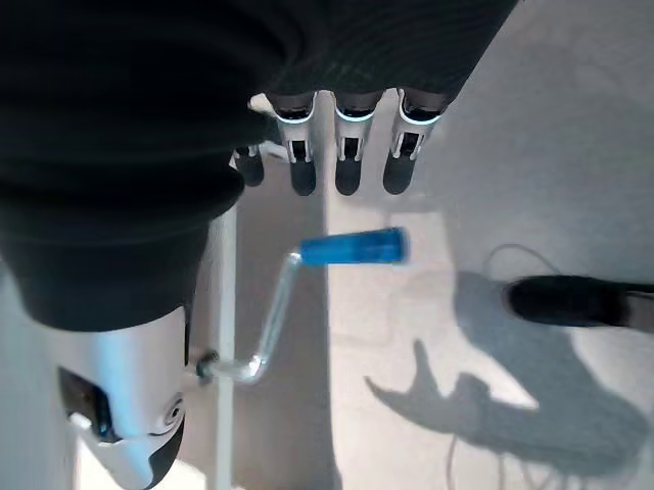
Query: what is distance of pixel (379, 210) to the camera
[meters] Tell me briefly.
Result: The camera is 0.631 m from pixel (379, 210).
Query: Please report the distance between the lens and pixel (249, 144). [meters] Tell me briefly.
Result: It's roughly 0.075 m from the lens.
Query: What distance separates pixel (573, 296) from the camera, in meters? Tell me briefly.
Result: I'd estimate 0.458 m.
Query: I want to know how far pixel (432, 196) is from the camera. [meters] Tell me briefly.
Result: About 0.587 m.
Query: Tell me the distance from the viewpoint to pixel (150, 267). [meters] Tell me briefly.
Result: 0.088 m, roughly.
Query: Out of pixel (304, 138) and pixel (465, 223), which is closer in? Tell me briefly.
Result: I'd say pixel (304, 138).
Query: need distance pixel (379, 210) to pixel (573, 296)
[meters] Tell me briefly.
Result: 0.330 m or so.
